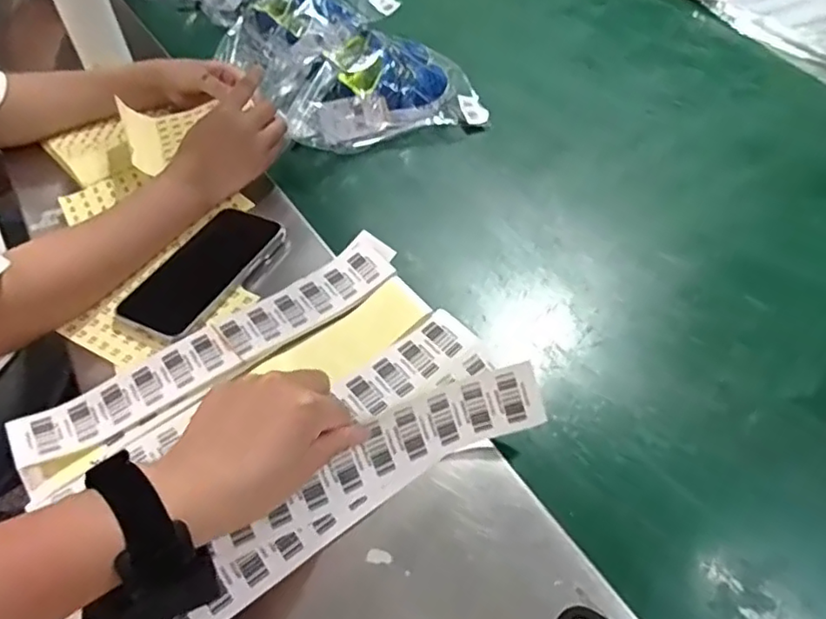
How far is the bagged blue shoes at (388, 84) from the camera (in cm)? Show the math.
Opposite edges: (285, 112), (469, 79)
Actual size across the view: about 23.8 cm
Size in the image = sqrt((469 - 285)^2 + (112 - 79)^2) = 187 px
Focal length: about 610 px
Distance = focal length * actual size / size in the image = 610 * 23.8 / 187 = 77.6 cm
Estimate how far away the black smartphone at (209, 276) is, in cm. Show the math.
Opposite edges: (137, 330), (262, 216)
Actual size across the view: about 15.5 cm
Size in the image = sqrt((262 - 137)^2 + (330 - 216)^2) = 169 px
Distance = focal length * actual size / size in the image = 610 * 15.5 / 169 = 55.9 cm
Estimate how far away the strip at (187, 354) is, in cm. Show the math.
Opposite edges: (15, 459), (391, 248)
Actual size across the view: about 35.5 cm
Size in the image = sqrt((391 - 15)^2 + (459 - 248)^2) = 431 px
Distance = focal length * actual size / size in the image = 610 * 35.5 / 431 = 50.2 cm
